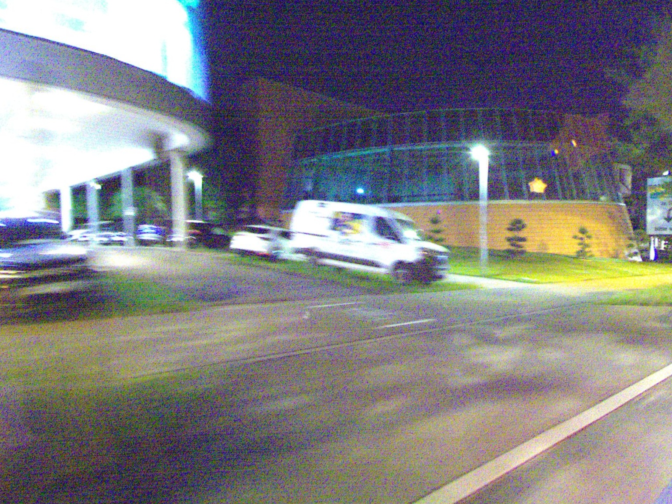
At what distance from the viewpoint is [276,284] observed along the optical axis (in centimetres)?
1149

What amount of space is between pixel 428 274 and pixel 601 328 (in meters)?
5.87

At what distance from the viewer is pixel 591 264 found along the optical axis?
23923mm

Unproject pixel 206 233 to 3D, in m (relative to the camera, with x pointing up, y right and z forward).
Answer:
(0.90, -6.63, 22.51)

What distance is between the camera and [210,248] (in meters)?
22.1

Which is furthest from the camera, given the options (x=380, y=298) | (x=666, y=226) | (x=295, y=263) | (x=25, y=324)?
(x=666, y=226)

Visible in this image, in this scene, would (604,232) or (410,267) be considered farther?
(604,232)

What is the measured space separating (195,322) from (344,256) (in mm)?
8142

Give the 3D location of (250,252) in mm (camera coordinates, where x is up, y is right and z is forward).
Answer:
(-24, -3389, 17289)

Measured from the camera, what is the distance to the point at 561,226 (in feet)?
104

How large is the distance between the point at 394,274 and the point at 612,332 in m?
6.79

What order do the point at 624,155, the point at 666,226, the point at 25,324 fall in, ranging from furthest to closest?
the point at 666,226 → the point at 624,155 → the point at 25,324

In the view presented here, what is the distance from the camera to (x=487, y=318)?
7981 millimetres

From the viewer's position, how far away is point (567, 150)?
1322 inches

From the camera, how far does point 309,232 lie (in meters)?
15.5

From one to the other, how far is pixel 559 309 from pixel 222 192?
102ft

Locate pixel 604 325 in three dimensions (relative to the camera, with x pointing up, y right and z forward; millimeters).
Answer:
(-1296, 4938, 7793)

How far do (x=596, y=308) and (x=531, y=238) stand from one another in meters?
23.0

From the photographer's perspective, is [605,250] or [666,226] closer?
[605,250]

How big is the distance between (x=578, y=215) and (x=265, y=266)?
2718cm

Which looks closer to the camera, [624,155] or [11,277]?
[11,277]

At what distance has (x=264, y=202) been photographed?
39.2 metres

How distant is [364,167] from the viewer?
1663 inches
